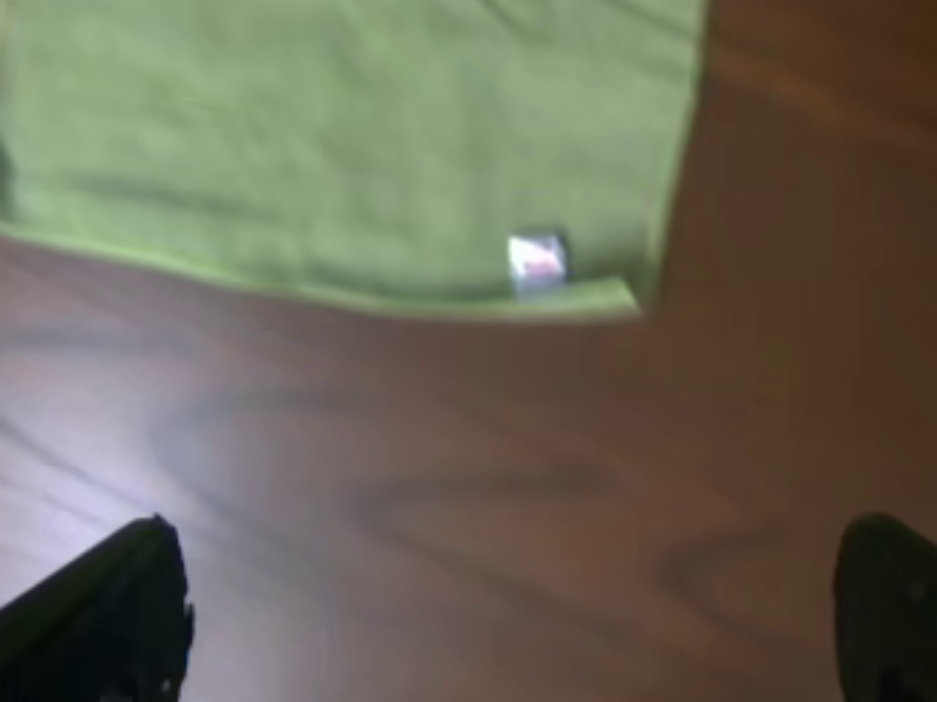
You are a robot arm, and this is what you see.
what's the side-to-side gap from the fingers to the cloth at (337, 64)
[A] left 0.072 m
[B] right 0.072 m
A
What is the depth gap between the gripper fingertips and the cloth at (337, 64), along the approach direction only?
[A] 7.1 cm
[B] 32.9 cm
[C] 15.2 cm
B
